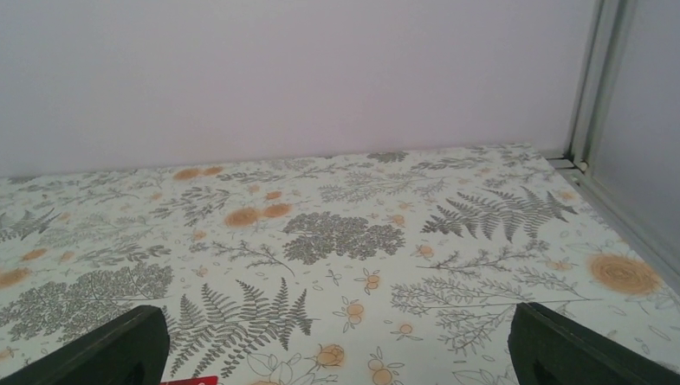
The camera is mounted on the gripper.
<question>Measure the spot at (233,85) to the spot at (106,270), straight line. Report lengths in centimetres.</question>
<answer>roughly 28.9 cm</answer>
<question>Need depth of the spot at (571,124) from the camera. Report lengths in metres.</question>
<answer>Close to 0.512 m.</answer>
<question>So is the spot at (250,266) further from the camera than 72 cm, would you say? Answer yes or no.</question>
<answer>no</answer>
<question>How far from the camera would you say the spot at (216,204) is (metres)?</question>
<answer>About 0.462 m.</answer>
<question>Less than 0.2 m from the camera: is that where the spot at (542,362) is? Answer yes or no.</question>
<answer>yes</answer>
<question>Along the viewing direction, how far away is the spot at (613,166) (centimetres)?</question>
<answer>45.5 cm from the camera.</answer>
